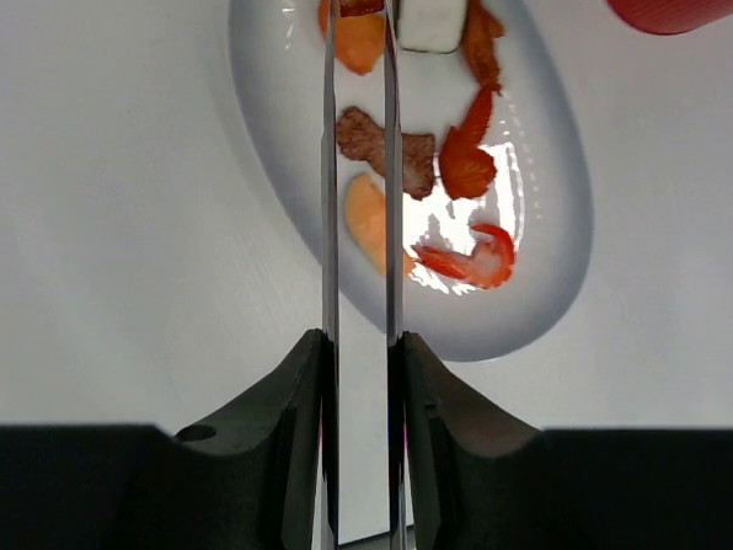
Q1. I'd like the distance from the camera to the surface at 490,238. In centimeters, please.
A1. 34 centimeters.

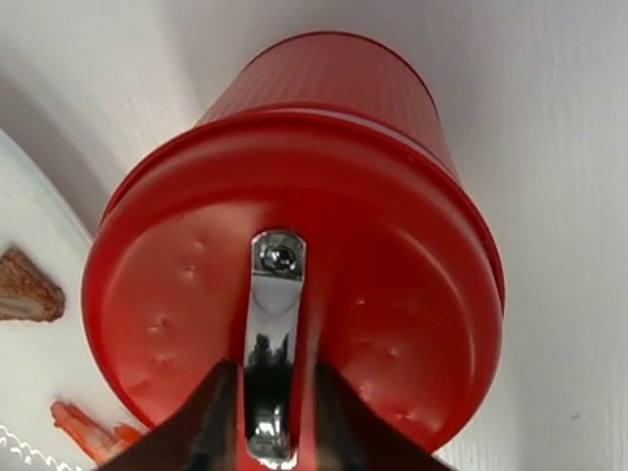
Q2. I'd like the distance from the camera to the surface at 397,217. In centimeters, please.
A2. 13 centimeters.

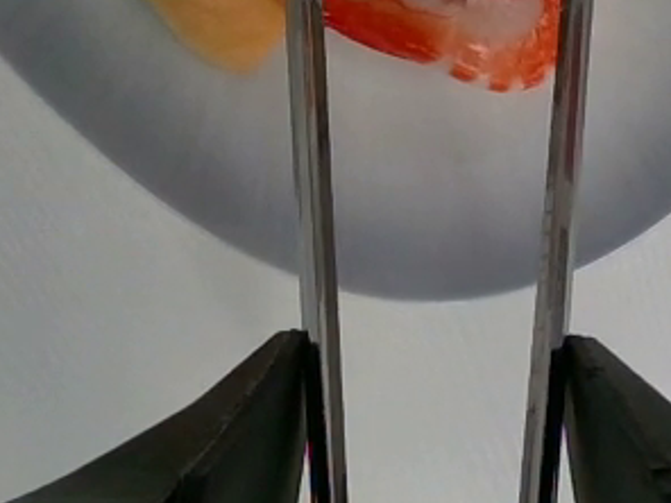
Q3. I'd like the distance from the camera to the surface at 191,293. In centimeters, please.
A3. 26 centimeters.

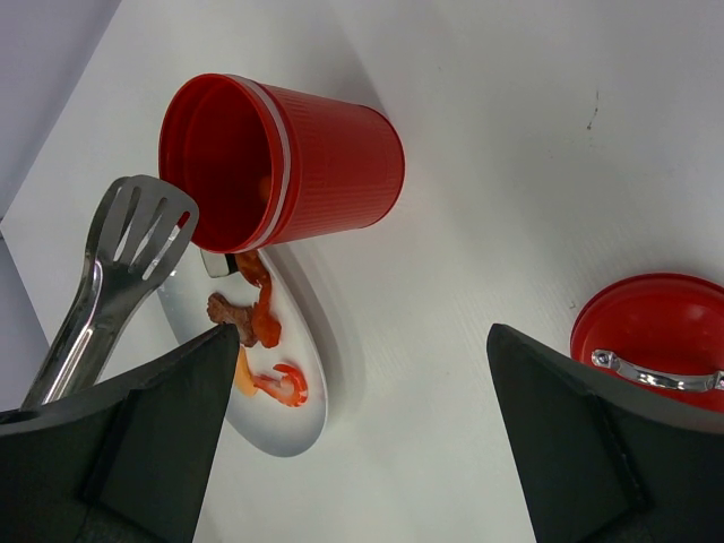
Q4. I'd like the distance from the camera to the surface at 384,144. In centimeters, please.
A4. 33 centimeters.

